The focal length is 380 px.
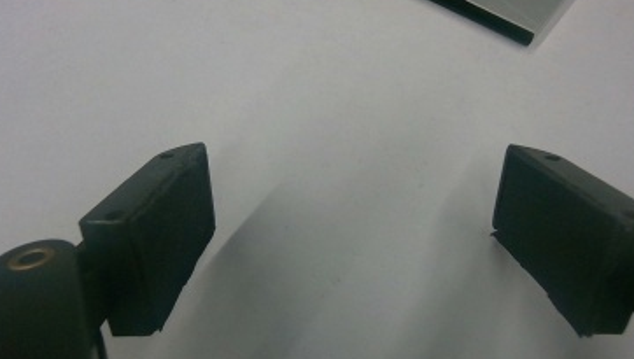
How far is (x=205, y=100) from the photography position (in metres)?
0.13

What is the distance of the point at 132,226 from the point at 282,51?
94 mm

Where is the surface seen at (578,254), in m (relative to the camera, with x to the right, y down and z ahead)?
(0.045, 0.013, 0.064)

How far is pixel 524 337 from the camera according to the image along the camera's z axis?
3.51 inches

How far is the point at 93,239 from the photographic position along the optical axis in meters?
0.07

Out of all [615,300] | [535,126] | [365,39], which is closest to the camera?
[615,300]

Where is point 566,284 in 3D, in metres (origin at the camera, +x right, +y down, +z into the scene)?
(0.046, 0.019, 0.067)

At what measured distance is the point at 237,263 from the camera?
0.10 m

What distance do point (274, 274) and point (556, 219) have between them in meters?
0.07

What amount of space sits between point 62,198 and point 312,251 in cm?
8.0

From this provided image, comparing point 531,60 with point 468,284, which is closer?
point 468,284

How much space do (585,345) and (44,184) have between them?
6.24 inches

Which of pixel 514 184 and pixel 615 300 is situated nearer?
pixel 615 300

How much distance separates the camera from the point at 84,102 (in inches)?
5.32

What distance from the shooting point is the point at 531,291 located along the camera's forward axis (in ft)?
0.31

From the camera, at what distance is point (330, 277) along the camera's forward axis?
0.10 metres

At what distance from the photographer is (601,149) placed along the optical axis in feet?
0.36

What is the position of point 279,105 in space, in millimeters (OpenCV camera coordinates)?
(-12, -25, 128)

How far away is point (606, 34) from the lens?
131 mm

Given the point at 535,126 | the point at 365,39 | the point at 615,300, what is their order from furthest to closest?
1. the point at 365,39
2. the point at 535,126
3. the point at 615,300

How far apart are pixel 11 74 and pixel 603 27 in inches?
8.57

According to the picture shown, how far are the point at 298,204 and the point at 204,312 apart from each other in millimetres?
39
